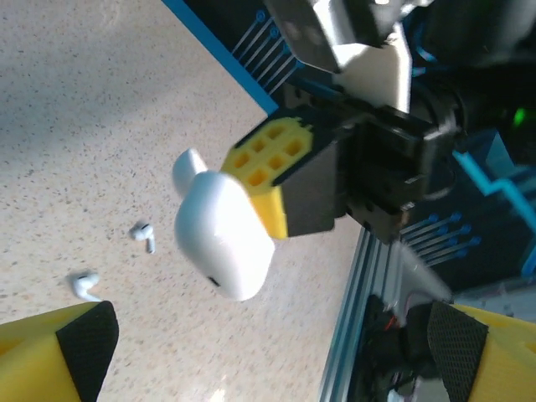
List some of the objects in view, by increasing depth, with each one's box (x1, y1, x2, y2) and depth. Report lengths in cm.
1. white wireless earbud: [72, 273, 101, 302], 29.1 cm
2. white wireless earbud: [131, 223, 156, 254], 35.2 cm

